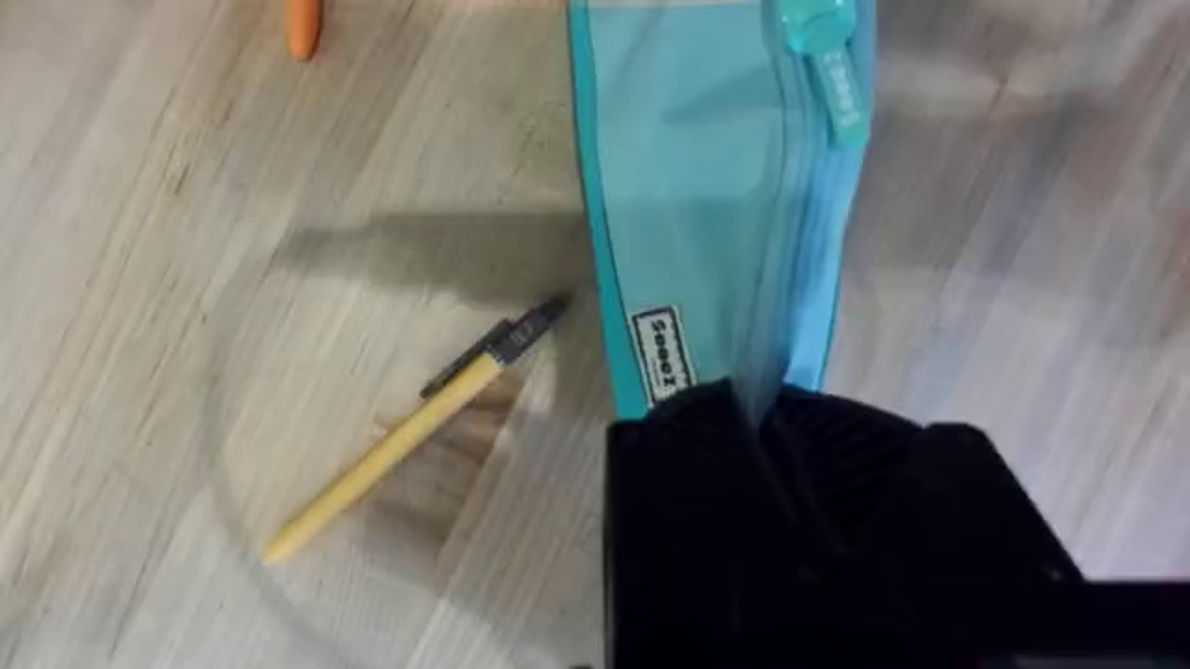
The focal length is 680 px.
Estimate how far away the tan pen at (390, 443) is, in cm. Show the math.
True size ≈ 14.7 cm
Endpoints: (265, 554), (561, 294)
Apparent size = √((561 - 265)² + (554 - 294)²) = 394 px
Distance from the camera = focal length × true size / apparent size = 680 × 14.7 / 394 = 25.4 cm
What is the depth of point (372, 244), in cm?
25.7
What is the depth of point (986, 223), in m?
0.282
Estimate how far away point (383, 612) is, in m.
0.261
